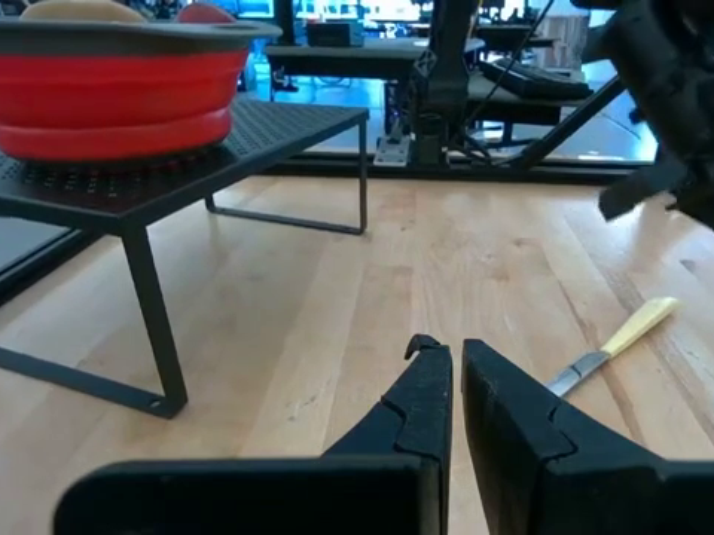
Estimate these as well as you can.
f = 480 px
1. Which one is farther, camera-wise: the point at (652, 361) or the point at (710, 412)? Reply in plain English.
The point at (652, 361) is further away.
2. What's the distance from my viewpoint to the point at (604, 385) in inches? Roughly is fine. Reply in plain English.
Maybe 12 inches.
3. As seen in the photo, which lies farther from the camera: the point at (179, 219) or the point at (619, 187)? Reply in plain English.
The point at (179, 219) is more distant.
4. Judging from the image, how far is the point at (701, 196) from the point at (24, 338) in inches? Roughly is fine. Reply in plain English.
I'd say 20 inches.
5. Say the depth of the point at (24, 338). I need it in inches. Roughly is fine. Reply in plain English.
It's 16 inches away.
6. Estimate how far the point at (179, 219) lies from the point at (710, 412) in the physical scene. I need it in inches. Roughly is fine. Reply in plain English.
The distance is about 22 inches.
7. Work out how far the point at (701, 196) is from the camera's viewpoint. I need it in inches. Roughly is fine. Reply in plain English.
12 inches from the camera.
